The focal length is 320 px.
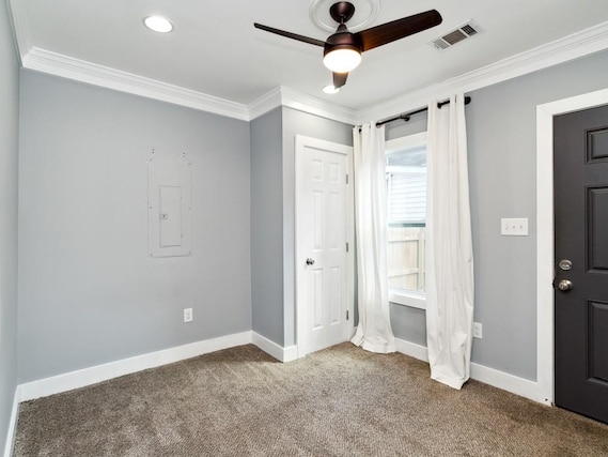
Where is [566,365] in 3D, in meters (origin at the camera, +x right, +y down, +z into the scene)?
(1.84, 0.96, 2.29)

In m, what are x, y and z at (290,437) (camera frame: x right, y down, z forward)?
(-0.09, 1.28, 1.99)

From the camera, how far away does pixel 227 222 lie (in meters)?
3.37

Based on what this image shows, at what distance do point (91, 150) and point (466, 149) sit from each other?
10.0 ft

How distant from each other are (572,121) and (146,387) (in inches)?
145

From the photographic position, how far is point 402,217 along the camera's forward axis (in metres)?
3.45

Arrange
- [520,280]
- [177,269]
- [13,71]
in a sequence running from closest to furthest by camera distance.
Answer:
1. [13,71]
2. [520,280]
3. [177,269]

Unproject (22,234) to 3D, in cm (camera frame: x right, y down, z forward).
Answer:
(-203, 5, 232)

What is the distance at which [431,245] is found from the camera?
9.53 feet

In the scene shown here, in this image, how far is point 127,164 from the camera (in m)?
2.77

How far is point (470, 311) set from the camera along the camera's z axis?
263 cm

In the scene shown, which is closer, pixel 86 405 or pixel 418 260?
pixel 86 405

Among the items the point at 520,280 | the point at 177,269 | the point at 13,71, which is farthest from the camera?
the point at 177,269

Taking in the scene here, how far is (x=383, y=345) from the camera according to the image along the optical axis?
3285mm

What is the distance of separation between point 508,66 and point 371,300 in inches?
91.6

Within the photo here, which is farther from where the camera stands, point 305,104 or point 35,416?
point 305,104

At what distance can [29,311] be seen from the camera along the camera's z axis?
2336 mm

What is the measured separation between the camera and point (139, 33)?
2.14 m

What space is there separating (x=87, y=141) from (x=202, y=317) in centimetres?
184

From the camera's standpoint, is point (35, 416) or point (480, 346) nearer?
point (35, 416)

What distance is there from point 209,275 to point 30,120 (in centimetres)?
188

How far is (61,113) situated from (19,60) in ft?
1.29

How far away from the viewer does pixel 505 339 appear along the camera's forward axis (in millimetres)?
2554
